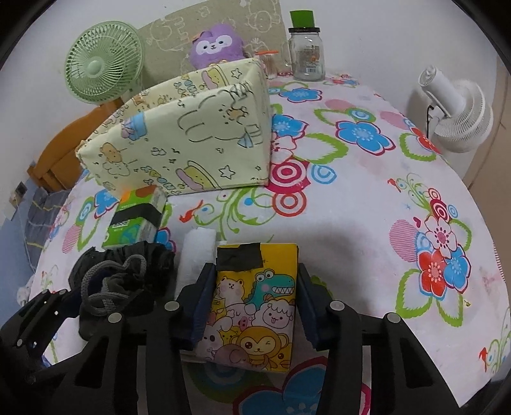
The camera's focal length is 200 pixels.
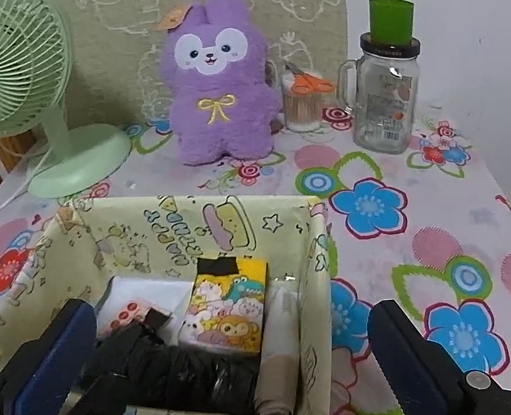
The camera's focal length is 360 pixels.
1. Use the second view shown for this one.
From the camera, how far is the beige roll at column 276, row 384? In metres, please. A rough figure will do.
approx. 0.17 meters
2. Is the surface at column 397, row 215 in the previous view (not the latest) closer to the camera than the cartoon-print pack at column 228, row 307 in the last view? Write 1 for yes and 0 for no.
1
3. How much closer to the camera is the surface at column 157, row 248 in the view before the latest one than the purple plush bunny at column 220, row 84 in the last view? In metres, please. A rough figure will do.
0.27 meters
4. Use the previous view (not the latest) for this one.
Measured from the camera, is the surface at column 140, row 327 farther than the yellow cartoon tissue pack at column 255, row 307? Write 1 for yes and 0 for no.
0
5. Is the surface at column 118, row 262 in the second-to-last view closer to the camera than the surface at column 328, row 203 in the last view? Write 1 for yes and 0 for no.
1
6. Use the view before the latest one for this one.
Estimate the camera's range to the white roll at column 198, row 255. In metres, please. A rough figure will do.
approx. 0.13 meters
